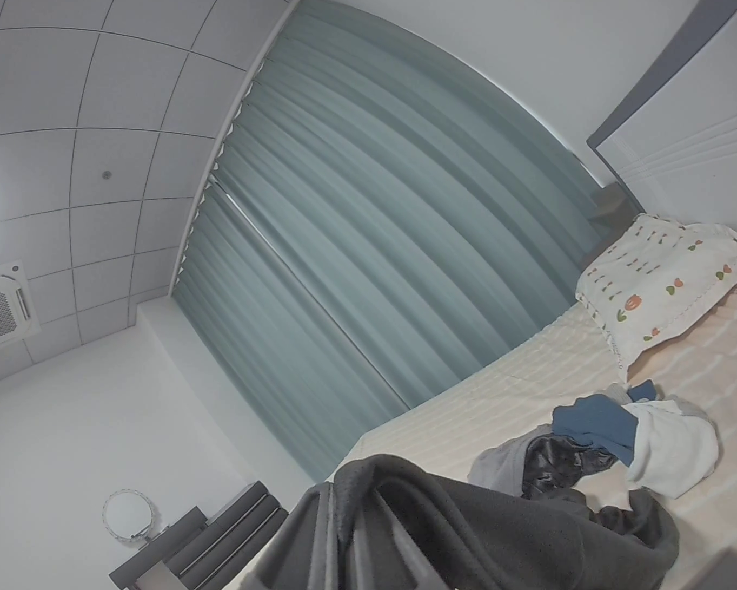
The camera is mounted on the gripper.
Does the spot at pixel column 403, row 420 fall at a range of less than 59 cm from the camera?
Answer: no
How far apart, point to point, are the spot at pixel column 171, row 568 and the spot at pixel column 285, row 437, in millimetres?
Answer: 1665 mm
